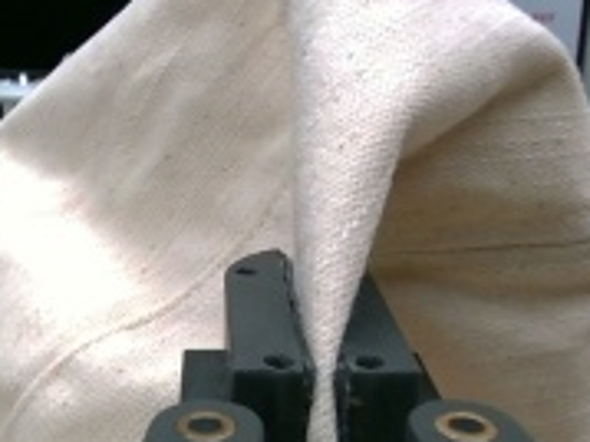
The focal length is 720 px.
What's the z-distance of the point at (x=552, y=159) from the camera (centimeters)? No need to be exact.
13 centimeters.
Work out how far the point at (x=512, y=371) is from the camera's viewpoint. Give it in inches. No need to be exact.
6 inches or so.
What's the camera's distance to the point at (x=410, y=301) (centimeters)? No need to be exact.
Roughly 16 centimeters from the viewpoint.
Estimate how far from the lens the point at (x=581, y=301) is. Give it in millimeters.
151 millimeters or so.
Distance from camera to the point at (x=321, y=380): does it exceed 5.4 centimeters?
Yes
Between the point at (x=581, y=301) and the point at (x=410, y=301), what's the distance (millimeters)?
approx 34 millimeters
